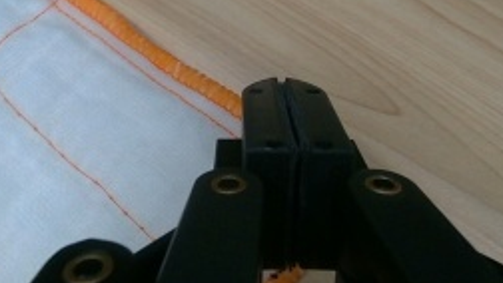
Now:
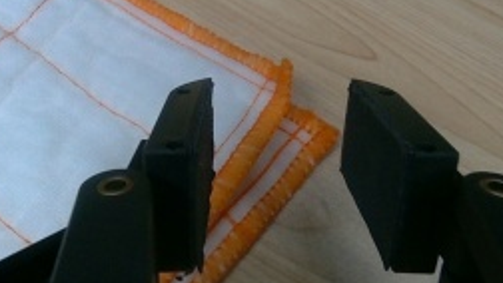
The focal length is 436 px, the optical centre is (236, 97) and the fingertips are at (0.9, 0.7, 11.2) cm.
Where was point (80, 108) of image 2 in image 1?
[38, 159]
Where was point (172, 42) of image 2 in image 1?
[153, 84]
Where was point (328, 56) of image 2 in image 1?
[346, 110]
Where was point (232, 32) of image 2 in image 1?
[237, 77]
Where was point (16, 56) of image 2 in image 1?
out of view
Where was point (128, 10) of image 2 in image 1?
[109, 44]
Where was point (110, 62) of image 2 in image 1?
[77, 105]
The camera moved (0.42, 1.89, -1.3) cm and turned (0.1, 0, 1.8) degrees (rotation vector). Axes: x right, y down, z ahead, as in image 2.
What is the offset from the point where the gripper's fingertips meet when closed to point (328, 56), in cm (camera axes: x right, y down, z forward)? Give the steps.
Same point in image 1: (346, 110)
Lens distortion: small
Corrected for the turn = (346, 110) rotated by (-0.1, 0, -1.8) degrees = (346, 107)
Shift in y = 107 - 56 = 51 px
Pixels from centre = 107 - 97 = 10 px
Depth = (focal length × move down - pixels from centre × move ahead) / shift = (436 × 1.89 - 10 × (-1.3)) / 51 = (824.04 - (-13)) / 51 = 837.04 / 51 = 16.4 cm
Right of the camera = (x - centre x) × depth / focal length = (328 - 236) × 16.4 / 436 = 3.5 cm
Down from the camera = (y - centre y) × depth / focal length = (56 - 97) × 16.4 / 436 = -1.5 cm
Offset = (right, down, depth) - fingertips = (3.5, -1.5, 16.4) - (0.9, 0.7, 11.2) = (2.6, -2.2, 5.2) cm
Between the fingers? no
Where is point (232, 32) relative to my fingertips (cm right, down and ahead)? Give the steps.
Same point in image 1: (237, 77)
Lens distortion: small
Corrected for the turn = (237, 77) rotated by (-0.1, 0, -1.8) degrees = (236, 78)
Shift in y = 78 - 32 = 46 px
Pixels from centre = 78 - 97 = -19 px
Depth = (focal length × move down - pixels from centre × move ahead) / shift = (436 × 1.89 - (-19) × (-1.3)) / 46 = (824.04 - 24.7) / 46 = 799.34 / 46 = 17.4 cm
Right of the camera = (x - centre x) × depth / focal length = (232 - 236) × 17.4 / 436 = -0.2 cm
Down from the camera = (y - centre y) × depth / focal length = (32 - 97) × 17.4 / 436 = -2.6 cm
Offset = (right, down, depth) - fingertips = (-0.2, -2.6, 17.4) - (0.9, 0.7, 11.2) = (-1.1, -3.3, 6.2) cm
Between the fingers? no
